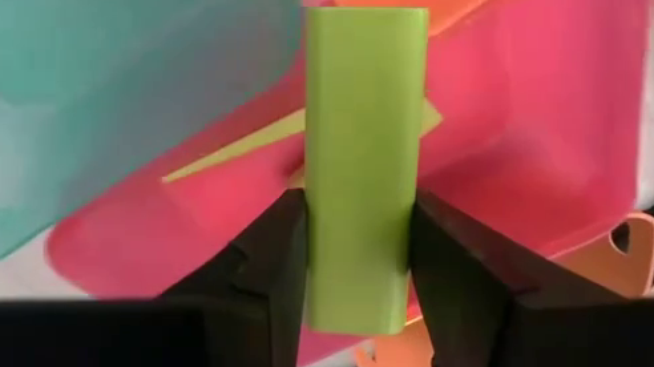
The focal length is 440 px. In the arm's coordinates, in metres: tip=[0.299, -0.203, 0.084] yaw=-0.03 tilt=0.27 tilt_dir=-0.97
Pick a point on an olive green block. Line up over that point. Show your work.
Olive green block: pixel (366, 172)
Going straight down, the gripper lands at: (349, 214)
Error right in the image ≈ 0.000 m
Error up in the image ≈ 0.019 m
Image right, in the arm's axes = (cos(yaw), sin(yaw)) = (cos(-0.03), sin(-0.03)) = (1.000, -0.030)
Image up, in the arm's axes = (-sin(yaw), cos(yaw)) = (0.030, 1.000)
Move = error right · image right + error up · image up = 0.000 · (1.000, -0.030) + 0.019 · (0.030, 1.000) = (0.001, 0.019) m
Target = tip + move = (0.299, -0.203) + (0.001, 0.019) = (0.300, -0.184) m
Distance to move = √(0.001² + 0.019²) = 0.019 m
Lined up already (within 0.02 m)? 0.019 < 0.02, so yes
